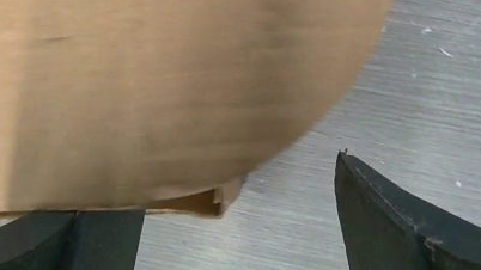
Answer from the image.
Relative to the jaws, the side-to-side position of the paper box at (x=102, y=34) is 2.9 cm to the left.
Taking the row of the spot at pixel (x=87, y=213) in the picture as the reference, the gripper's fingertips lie above it.
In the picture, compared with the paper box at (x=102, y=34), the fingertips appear lower.
